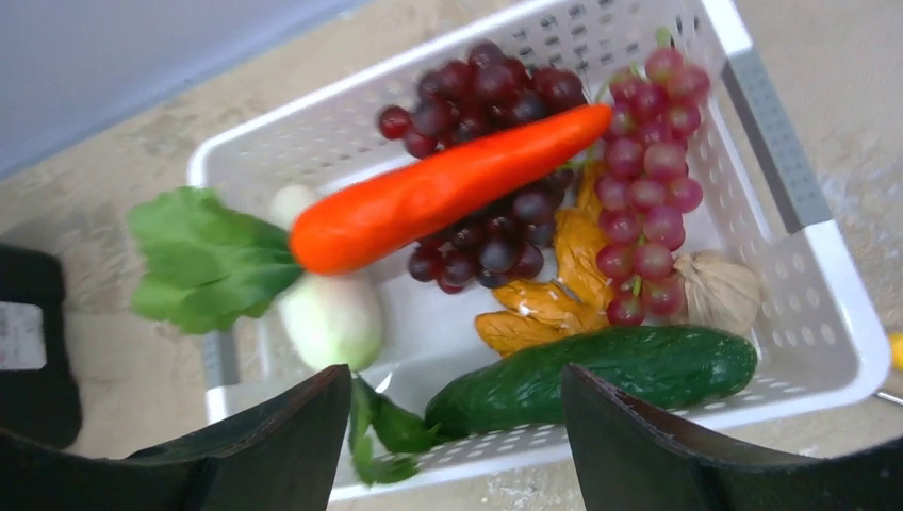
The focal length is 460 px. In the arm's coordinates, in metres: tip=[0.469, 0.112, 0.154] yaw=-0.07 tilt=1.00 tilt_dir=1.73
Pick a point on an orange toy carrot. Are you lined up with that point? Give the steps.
Orange toy carrot: at (390, 210)
Where the gripper would land, going straight down: (514, 372)
Offset right in the image: about -0.050 m
Offset up in the image: about 0.078 m
Image right, in the arm's axes = (cos(yaw), sin(yaw)) = (cos(-0.07), sin(-0.07)) = (0.998, -0.070)
Image up, in the arm's axes = (-sin(yaw), cos(yaw)) = (0.070, 0.998)
Move = offset right * image right + offset up * image up = -0.050 * (0.998, -0.070) + 0.078 * (0.070, 0.998) = (-0.044, 0.081) m
New position = tip + move = (0.469, 0.112) + (-0.044, 0.081) = (0.425, 0.193) m
Length of the move = sqrt((-0.044)^2 + 0.081^2) = 0.092 m
Lined up (within 0.02 m)? 0.092 >= 0.02, so no
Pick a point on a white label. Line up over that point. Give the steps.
White label: at (23, 353)
Where the gripper would land, going straight down: (514, 372)
Offset right in the image: about -0.388 m
Offset up in the image: about 0.016 m
Image right, in the arm's axes = (cos(yaw), sin(yaw)) = (cos(-0.07), sin(-0.07)) = (0.998, -0.070)
Image up, in the arm's axes = (-sin(yaw), cos(yaw)) = (0.070, 0.998)
Move = offset right * image right + offset up * image up = -0.388 * (0.998, -0.070) + 0.016 * (0.070, 0.998) = (-0.386, 0.043) m
New position = tip + move = (0.469, 0.112) + (-0.386, 0.043) = (0.083, 0.155) m
Length of the move = sqrt((-0.386)^2 + 0.043^2) = 0.388 m
Lined up already (within 0.02 m)? 0.388 >= 0.02, so no
